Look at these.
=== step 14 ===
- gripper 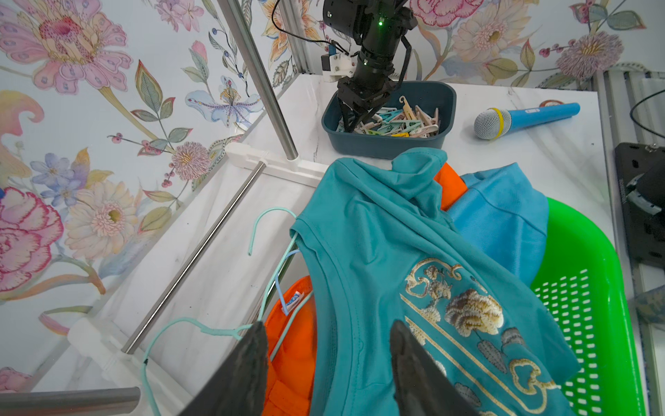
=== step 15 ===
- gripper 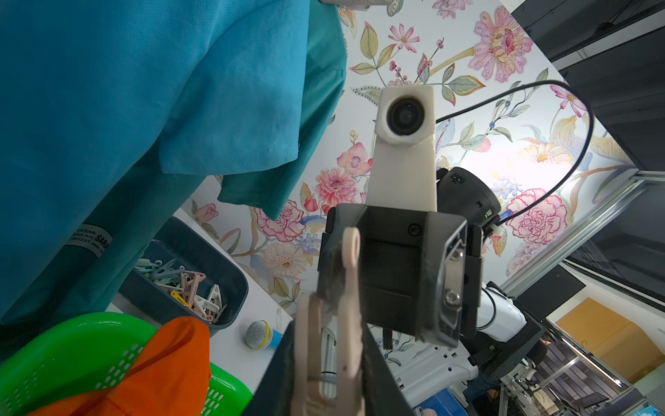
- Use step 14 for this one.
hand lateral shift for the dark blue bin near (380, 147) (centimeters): 10 to the right
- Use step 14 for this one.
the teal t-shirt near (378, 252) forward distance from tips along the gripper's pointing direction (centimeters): 13
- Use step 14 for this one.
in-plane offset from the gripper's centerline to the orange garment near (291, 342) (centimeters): 4 to the left / 12 down
